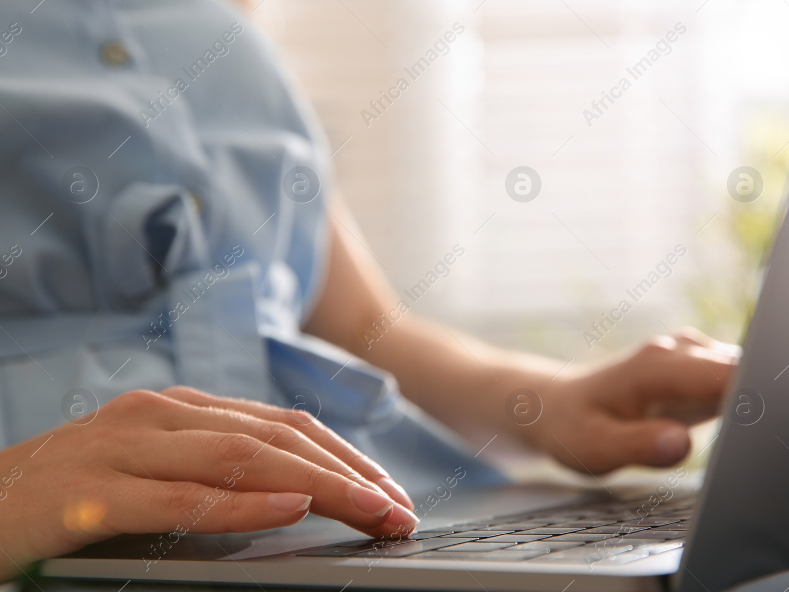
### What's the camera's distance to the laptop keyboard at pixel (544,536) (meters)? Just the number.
0.298

